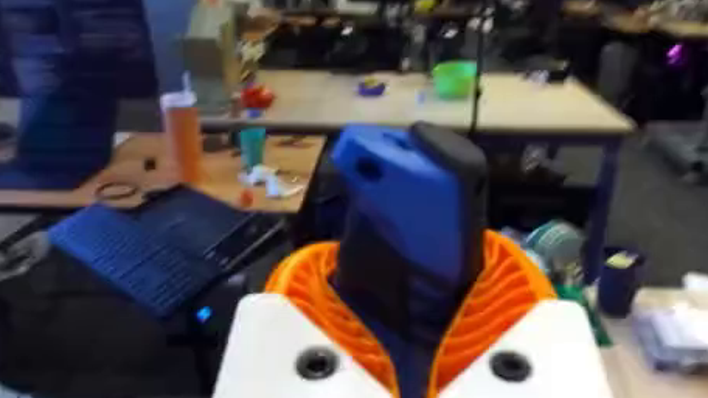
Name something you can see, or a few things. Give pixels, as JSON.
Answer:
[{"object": "blue screwdriver", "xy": [406, 237]}]

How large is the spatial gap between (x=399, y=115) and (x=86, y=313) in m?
1.486

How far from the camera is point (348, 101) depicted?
2.426m

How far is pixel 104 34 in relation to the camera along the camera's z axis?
1.769m

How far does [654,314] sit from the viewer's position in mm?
823

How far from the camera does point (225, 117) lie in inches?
87.47

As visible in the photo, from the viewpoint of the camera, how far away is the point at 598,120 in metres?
2.177

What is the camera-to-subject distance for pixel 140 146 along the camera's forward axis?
76.97 inches

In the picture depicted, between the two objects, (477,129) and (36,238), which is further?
(36,238)

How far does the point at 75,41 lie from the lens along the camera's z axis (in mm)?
1787

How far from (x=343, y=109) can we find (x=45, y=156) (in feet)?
3.476

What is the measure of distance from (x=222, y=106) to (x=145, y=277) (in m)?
1.340

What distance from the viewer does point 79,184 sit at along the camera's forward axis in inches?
66.25

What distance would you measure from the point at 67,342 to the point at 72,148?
0.798 m

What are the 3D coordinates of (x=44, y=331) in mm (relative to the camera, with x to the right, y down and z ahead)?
(-1180, 510, 2264)

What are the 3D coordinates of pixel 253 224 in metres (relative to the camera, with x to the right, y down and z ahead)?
(-0.196, 0.051, 1.144)

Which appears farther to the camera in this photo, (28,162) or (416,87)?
(416,87)
